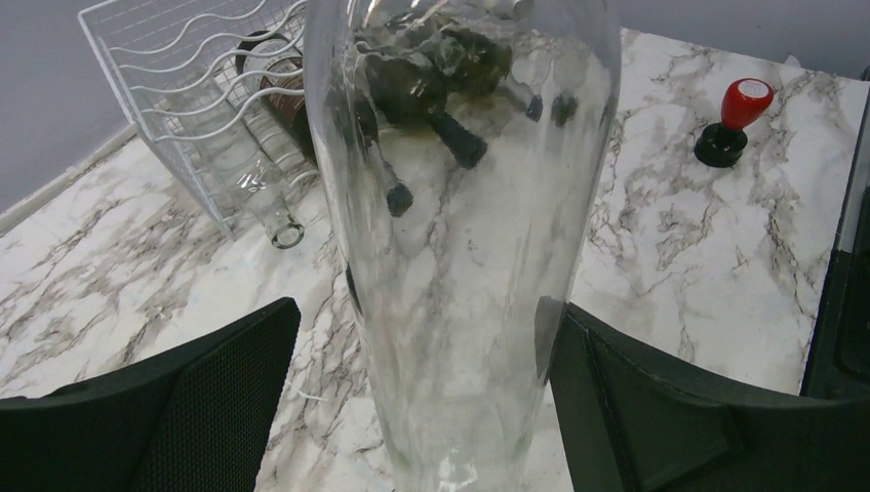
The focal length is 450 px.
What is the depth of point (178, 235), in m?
0.442
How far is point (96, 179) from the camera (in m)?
0.499
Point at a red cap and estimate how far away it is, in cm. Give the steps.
Location: (747, 99)
Edge pixels: (728, 87), (757, 116)
Size in pixels = √((757 − 728)² + (116 − 87)²) = 41 px
True size ≈ 3.5 cm
Distance from the camera = focal length × true size / size in pixels = 450 × 3.5 / 41 = 38.4 cm
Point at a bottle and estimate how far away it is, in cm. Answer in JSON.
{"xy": [285, 107], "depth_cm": 42.5}
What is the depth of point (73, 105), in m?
0.503
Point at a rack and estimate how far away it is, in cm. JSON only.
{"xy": [161, 40], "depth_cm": 54.9}
